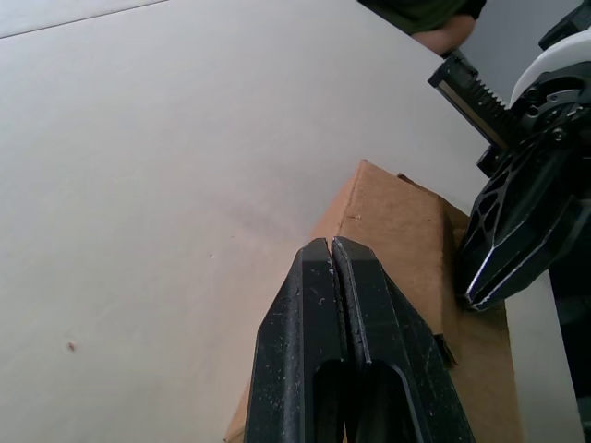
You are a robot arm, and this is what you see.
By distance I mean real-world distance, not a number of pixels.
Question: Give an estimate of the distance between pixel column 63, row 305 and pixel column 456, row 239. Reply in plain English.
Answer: The actual distance between pixel column 63, row 305 and pixel column 456, row 239 is close to 14.3 cm.

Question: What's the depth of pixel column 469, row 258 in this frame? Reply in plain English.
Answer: Pixel column 469, row 258 lies at roughly 11.9 cm from the camera.

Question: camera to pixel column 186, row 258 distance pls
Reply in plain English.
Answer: The camera's distance to pixel column 186, row 258 comes out to 16.1 cm.

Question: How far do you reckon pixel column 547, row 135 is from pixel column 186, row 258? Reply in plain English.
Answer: The direct distance between pixel column 547, row 135 and pixel column 186, row 258 works out to 14.9 cm.

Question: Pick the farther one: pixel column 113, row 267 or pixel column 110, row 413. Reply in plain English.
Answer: Checking pixel column 113, row 267 against pixel column 110, row 413, the farther from the camera turns out to be pixel column 113, row 267.

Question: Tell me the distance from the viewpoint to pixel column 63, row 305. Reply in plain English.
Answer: Pixel column 63, row 305 appears at a camera distance of 12.8 cm.

